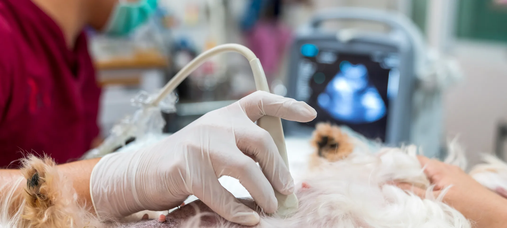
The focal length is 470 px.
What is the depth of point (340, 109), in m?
0.91
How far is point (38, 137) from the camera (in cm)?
68.6
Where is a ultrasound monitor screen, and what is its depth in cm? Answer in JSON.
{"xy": [349, 89], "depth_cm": 89.7}
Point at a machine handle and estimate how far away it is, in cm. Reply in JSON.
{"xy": [382, 18], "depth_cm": 86.7}
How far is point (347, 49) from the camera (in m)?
0.90
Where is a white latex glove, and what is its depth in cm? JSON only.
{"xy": [203, 164], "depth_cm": 42.6}
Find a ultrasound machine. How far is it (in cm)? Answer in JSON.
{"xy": [367, 80], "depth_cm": 86.8}
